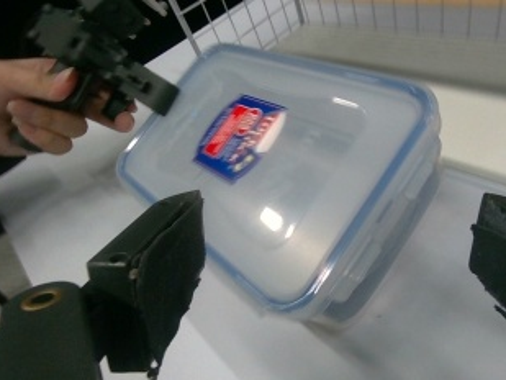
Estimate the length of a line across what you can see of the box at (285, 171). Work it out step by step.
True size ≈ 13.1 cm
Endpoints: (216, 264), (361, 71)
Size in pixels = √((361 − 216)² + (264 − 71)²) = 241 px
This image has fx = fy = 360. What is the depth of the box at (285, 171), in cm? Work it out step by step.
Distance = focal length × true size ÷ size in pixels = 360 × 13.1 ÷ 241 = 19.6 cm
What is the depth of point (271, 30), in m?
0.479
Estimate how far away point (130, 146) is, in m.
0.253
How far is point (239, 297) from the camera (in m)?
0.225
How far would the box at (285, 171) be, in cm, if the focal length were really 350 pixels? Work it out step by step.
Distance = focal length × true size ÷ size in pixels = 350 × 13.1 ÷ 241 = 19.0 cm
